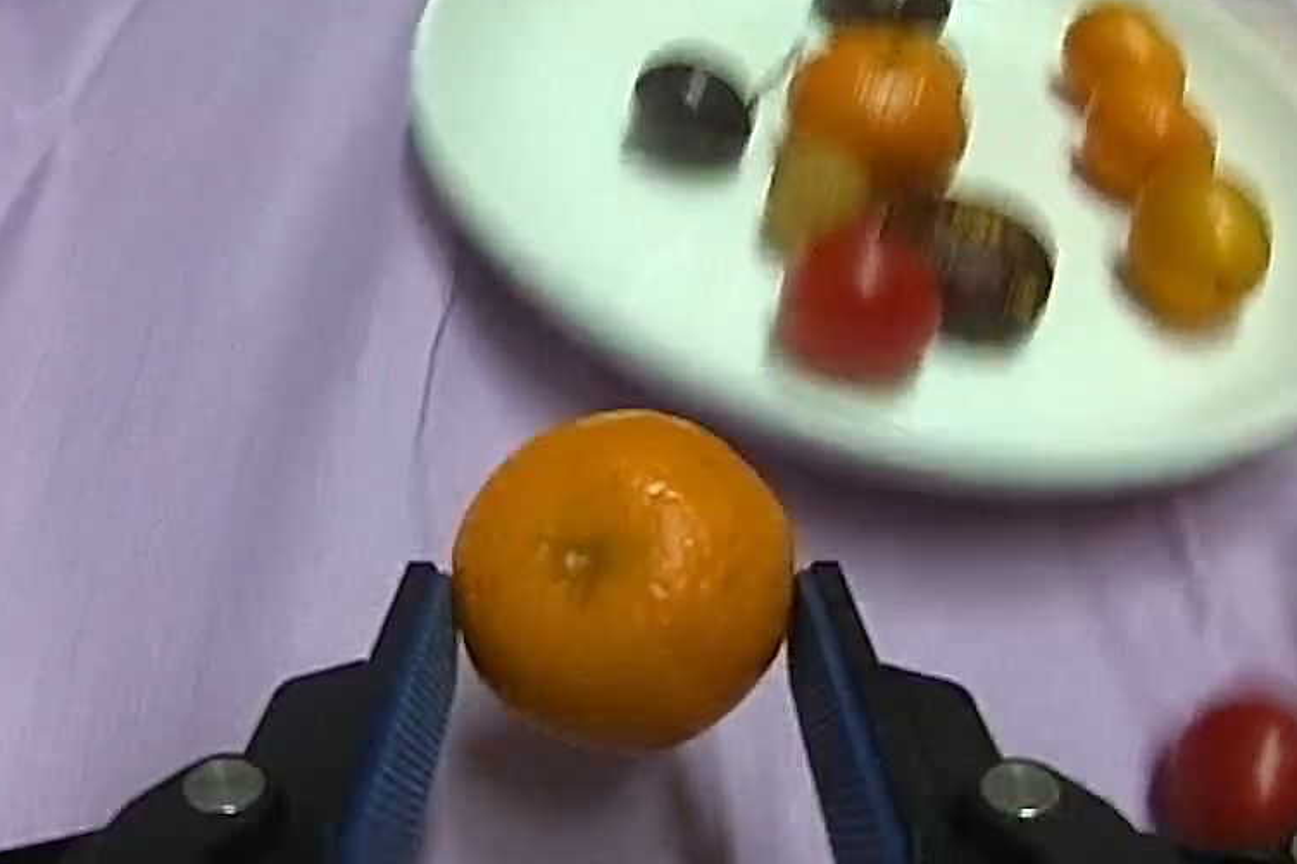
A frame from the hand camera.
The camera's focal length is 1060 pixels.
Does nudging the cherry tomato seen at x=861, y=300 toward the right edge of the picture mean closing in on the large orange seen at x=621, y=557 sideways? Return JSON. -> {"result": "no"}
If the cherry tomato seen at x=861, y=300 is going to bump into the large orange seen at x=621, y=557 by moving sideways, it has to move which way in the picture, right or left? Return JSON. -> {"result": "left"}
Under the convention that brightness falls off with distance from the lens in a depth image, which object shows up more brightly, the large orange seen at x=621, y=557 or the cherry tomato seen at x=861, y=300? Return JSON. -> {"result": "the large orange"}
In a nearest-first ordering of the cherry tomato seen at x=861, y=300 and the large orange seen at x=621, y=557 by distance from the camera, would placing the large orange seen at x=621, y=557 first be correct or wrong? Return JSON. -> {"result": "correct"}
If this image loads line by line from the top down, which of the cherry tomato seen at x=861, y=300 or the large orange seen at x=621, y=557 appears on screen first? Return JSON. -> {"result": "the cherry tomato"}
